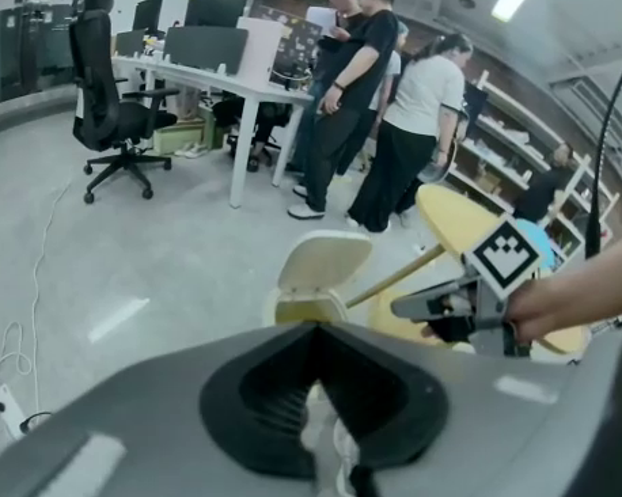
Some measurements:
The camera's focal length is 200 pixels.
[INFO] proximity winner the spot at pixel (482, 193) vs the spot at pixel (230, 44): The spot at pixel (230, 44).
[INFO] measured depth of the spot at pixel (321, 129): 105.2 centimeters.
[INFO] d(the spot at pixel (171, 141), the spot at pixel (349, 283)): 179.8 centimeters.
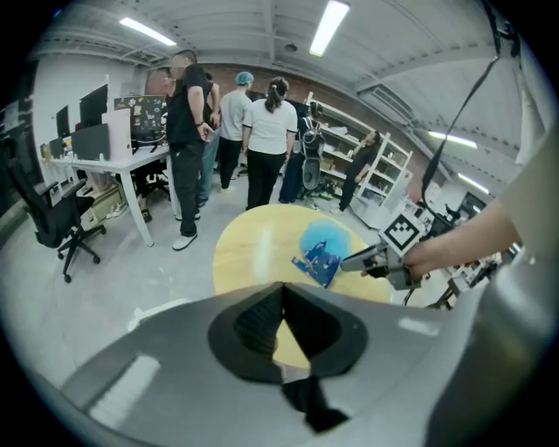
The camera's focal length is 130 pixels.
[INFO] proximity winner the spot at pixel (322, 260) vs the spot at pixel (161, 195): The spot at pixel (322, 260).
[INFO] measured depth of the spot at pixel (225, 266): 29.9 centimeters.
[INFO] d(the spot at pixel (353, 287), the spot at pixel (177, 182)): 122.1 centimeters.
